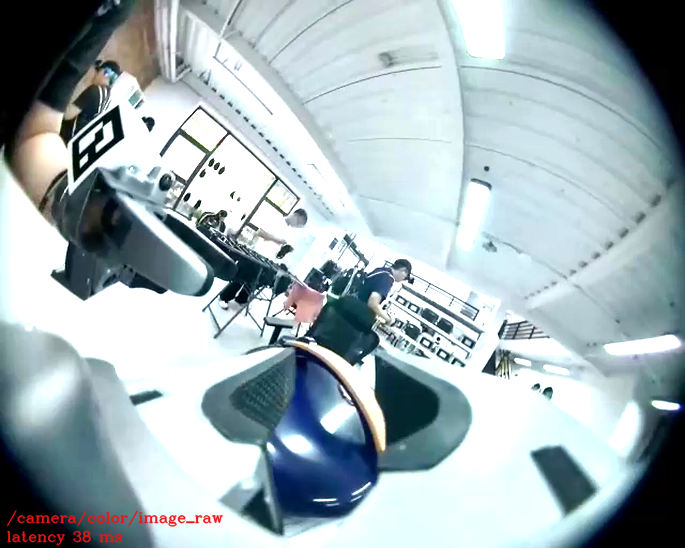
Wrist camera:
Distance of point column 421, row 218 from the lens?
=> 2.45m.
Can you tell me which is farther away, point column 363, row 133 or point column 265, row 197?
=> Point column 265, row 197.
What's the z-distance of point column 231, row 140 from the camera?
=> 2.56m.
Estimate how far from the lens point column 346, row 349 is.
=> 1.05m.
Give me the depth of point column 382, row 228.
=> 3.70m.
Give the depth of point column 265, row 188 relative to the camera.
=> 3.61m.
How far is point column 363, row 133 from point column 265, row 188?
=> 2.91m.
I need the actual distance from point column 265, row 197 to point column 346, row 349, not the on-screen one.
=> 4.07m.
